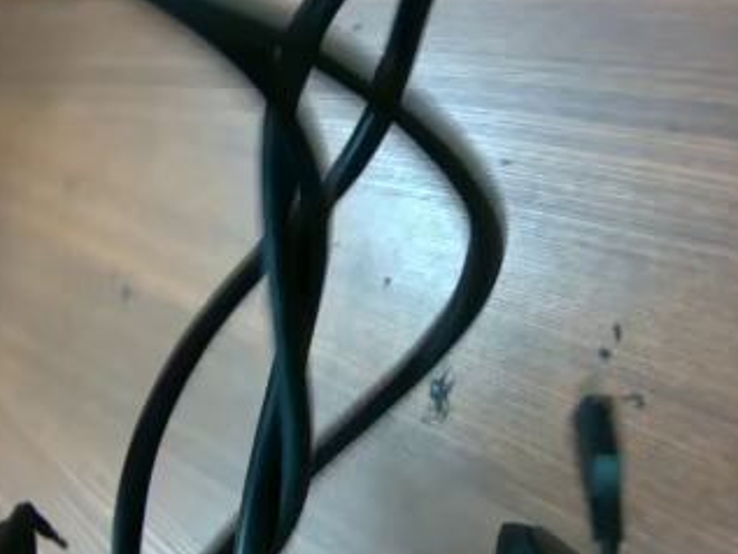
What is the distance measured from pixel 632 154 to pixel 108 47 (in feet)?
1.342

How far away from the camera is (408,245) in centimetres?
38.0

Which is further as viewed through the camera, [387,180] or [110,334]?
[110,334]

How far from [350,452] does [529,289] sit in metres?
0.119

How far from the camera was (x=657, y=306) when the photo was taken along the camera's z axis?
31.1 centimetres

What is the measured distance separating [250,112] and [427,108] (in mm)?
126

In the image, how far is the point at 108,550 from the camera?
467 mm

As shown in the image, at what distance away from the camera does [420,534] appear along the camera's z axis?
0.349 meters

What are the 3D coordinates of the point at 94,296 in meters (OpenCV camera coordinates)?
(-0.196, 0.014, 0.519)

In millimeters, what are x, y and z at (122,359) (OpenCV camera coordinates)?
(-166, 56, 491)

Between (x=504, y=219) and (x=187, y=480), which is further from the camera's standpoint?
(x=187, y=480)

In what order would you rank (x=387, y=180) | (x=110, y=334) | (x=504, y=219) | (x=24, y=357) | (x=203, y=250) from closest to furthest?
(x=504, y=219)
(x=387, y=180)
(x=203, y=250)
(x=110, y=334)
(x=24, y=357)

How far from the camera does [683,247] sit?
309 millimetres

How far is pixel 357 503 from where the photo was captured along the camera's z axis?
0.370 m

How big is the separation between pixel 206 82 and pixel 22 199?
221 mm

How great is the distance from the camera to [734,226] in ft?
0.986

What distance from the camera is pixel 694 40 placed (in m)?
0.320

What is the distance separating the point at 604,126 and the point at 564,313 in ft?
0.266

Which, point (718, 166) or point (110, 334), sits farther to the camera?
point (110, 334)

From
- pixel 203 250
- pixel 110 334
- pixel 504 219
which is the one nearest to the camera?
pixel 504 219

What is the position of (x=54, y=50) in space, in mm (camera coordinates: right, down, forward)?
(-266, -192, 610)

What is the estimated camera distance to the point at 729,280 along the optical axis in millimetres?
298

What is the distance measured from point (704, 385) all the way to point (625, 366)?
2.9cm
